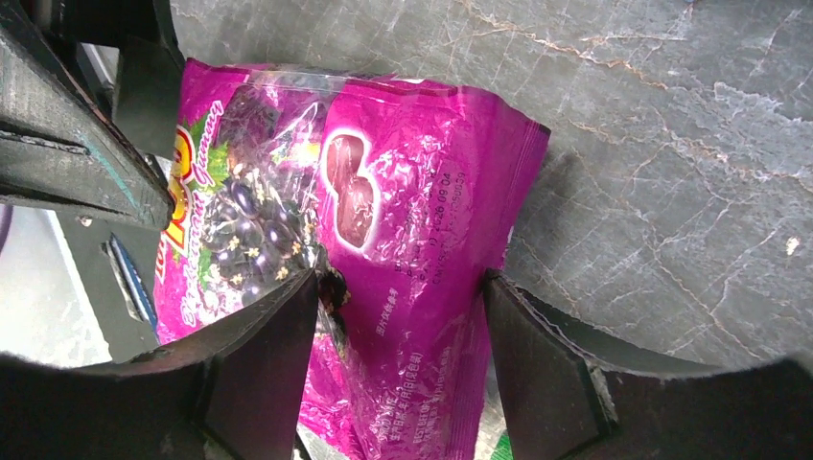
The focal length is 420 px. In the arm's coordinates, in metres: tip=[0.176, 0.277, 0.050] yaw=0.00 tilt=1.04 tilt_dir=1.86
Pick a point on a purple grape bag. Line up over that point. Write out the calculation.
Purple grape bag: at (399, 158)
Where the gripper would land: (399, 277)
Gap right in the picture ~ 0.013 m
Gap up in the picture ~ 0.036 m
Picture right, in the arm's axes = (cos(yaw), sin(yaw)) = (cos(0.00), sin(0.00)) = (1.000, 0.000)
Picture up, in the arm's axes = (-sin(yaw), cos(yaw)) = (0.000, 1.000)
Move = gap right * picture right + gap up * picture up = 0.013 * (1.000, 0.000) + 0.036 * (0.000, 1.000) = (0.013, 0.036) m
Target = tip + move = (0.176, 0.277) + (0.013, 0.036) = (0.189, 0.313) m
Distance to move = sqrt(0.013**2 + 0.036**2) = 0.038 m
Lined up before moving (within 0.02 m)? 0.038 >= 0.02, so no
